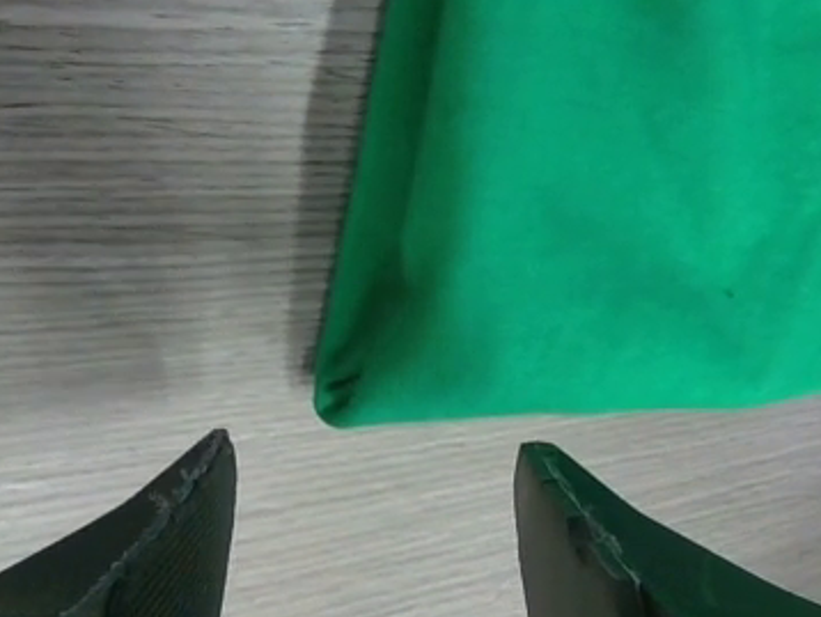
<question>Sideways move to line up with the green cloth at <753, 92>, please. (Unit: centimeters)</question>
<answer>Right: 7.5 centimeters</answer>
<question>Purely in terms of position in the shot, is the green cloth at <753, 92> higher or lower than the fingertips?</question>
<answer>Higher</answer>
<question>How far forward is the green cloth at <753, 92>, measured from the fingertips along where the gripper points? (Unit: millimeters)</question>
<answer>71 millimeters</answer>
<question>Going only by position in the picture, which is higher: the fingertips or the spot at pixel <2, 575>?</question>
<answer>The fingertips</answer>
